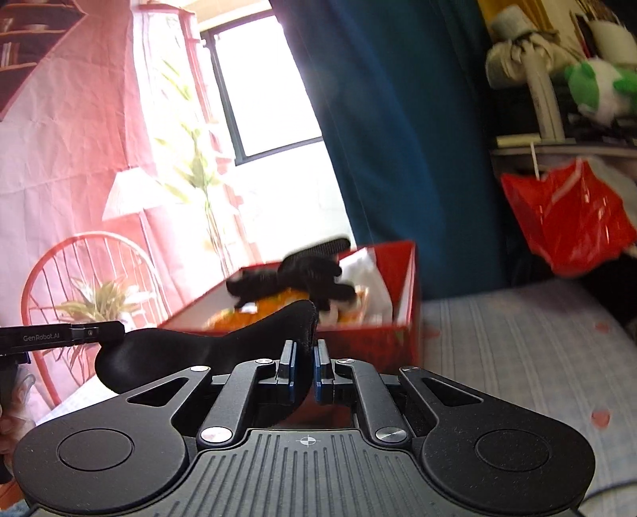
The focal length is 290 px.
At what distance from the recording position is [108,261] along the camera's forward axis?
613 mm

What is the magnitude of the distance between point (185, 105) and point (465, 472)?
113.7 cm

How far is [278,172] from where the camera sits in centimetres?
203.0

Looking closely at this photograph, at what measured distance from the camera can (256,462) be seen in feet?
0.160

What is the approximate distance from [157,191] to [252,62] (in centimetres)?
180.7

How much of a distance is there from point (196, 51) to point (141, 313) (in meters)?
1.047

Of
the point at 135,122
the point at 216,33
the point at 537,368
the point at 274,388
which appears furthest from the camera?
the point at 216,33

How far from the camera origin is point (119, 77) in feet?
1.974

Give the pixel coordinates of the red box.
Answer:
[406, 286]

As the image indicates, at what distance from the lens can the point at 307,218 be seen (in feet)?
6.937

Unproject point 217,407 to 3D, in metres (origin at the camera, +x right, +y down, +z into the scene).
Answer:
(-0.021, 0.032, 0.067)

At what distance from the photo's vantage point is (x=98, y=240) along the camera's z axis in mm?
589

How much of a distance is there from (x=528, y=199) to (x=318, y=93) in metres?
0.387

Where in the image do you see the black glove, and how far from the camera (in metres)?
(301, 276), 0.344 metres

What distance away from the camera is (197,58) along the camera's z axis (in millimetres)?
904

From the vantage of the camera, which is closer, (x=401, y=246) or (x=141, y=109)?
(x=401, y=246)

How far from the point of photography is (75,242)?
52.9cm

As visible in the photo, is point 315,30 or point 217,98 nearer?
point 315,30

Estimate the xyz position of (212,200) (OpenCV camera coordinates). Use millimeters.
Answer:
(-319, -271, 977)
